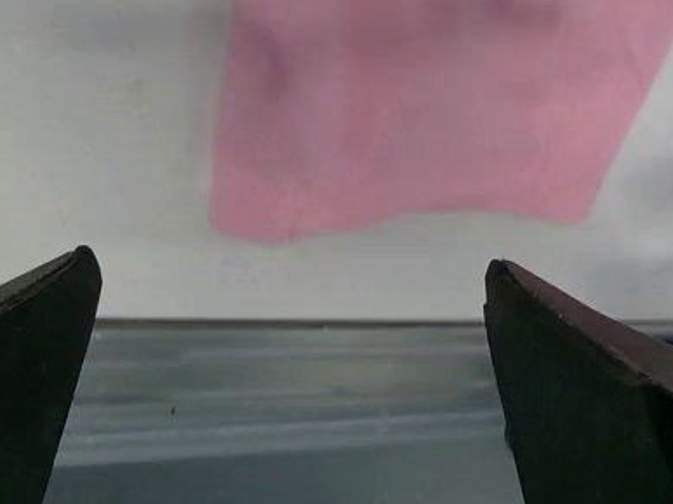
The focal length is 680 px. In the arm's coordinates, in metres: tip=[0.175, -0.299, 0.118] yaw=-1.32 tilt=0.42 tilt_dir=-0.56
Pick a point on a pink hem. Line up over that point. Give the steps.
Pink hem: pixel (458, 30)
Spot straight below the gripper: (203, 70)
Offset right in the image ~ 0.094 m
Offset up in the image ~ 0.006 m
Image right, in the arm's axes = (cos(yaw), sin(yaw)) = (cos(-1.32), sin(-1.32)) = (0.248, -0.969)
Image up, in the arm's axes = (-sin(yaw), cos(yaw)) = (0.969, 0.248)
Move = offset right * image right + offset up * image up = 0.094 * (0.248, -0.969) + 0.006 * (0.969, 0.248) = (0.029, -0.090) m
Goal = tip + move = (0.175, -0.299) + (0.029, -0.090) = (0.204, -0.389) m
Length of the move = sqrt(0.029**2 + (-0.090)**2) = 0.095 m
Lined up before moving (within 0.02 m)? 0.095 >= 0.02, so no
